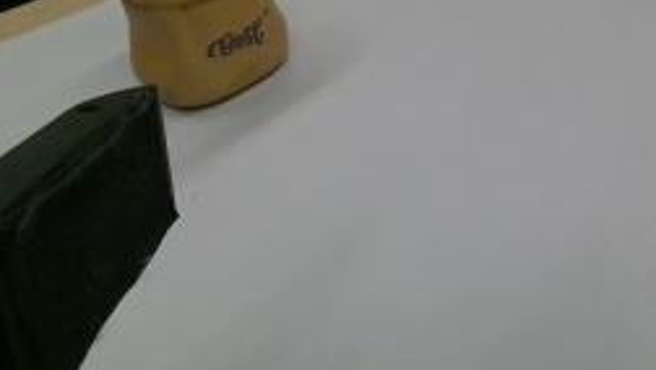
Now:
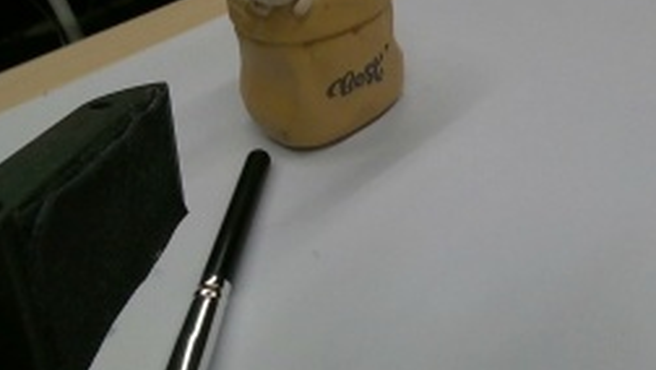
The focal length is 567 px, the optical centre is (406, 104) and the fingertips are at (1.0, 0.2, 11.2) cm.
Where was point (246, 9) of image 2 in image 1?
out of view
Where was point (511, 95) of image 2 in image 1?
[386, 57]
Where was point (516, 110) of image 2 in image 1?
[389, 71]
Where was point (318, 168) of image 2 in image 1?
[200, 125]
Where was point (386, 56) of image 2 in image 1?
[266, 20]
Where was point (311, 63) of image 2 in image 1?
[189, 24]
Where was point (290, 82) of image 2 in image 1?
[170, 42]
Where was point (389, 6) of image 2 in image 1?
out of view
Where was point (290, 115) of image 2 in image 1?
[173, 75]
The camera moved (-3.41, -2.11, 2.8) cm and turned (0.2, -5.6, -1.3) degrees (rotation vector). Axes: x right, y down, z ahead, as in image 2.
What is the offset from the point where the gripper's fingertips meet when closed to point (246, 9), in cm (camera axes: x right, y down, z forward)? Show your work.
Match in image 1: out of view, so can't triangulate
Depth by eye ≈ 24.1 cm
Right of the camera = (x − centre x) × depth ÷ focal length = (246 − 406) × 24.1 ÷ 567 = -6.8 cm
Down from the camera = (y − centre y) × depth ÷ focal length = (9 − 104) × 24.1 ÷ 567 = -4.0 cm
From the fingertips = (right, down, depth) − fingertips = (-6.8, -4.0, 24.1) − (1.0, 0.2, 11.2) = (-7.8, -4.2, 12.9) cm
Between the fingers? no
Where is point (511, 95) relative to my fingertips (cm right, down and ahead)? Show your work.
Match in image 1: (386, 57)
Lens distortion: small
With the camera's turn undone = (386, 57) rotated by (-0.2, 5.6, 1.3) degrees = (443, 59)
Shift in x = 443 − 511 = -68 px
Pixels from centre = 443 − 406 = 37 px
Depth = (focal length × move right − pixels from centre × move ahead) ÷ shift = (567 × (-3.41) − 37 × 2.8) ÷ (-68) = (-1933.47 − 103.6) ÷ (-68) = -2037.07 ÷ (-68) = 30.0 cm
Right of the camera = (x − centre x) × depth ÷ focal length = (511 − 406) × 30.0 ÷ 567 = 5.6 cm
Down from the camera = (y − centre y) × depth ÷ focal length = (95 − 104) × 30.0 ÷ 567 = -0.5 cm
From the fingertips = (right, down, depth) − fingertips = (5.6, -0.5, 30.0) − (1.0, 0.2, 11.2) = (4.6, -0.7, 18.8) cm
Between the fingers? no
